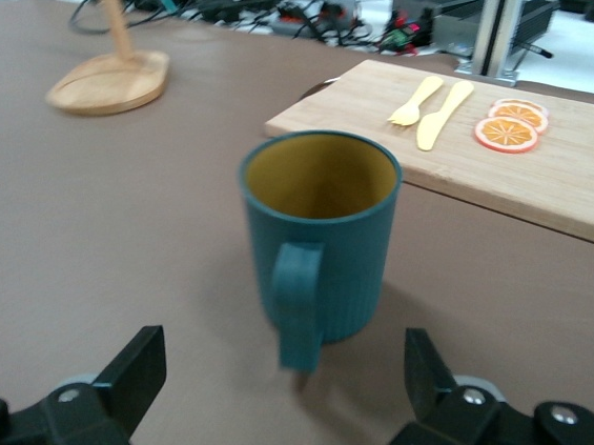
Prompt: As viewed from the wrist camera, by how much is the cup at <322, 235> above or below the gripper's line?
Response: Up by 1.7 in

Prompt: How far forward along the gripper's pointing direction does the cup at <322, 235> sit relative to the gripper's fingertips?
Response: Roughly 0.8 in

Prompt: how much left or right till im lined up with the cup at <322, 235>
Response: Right by 0.6 in

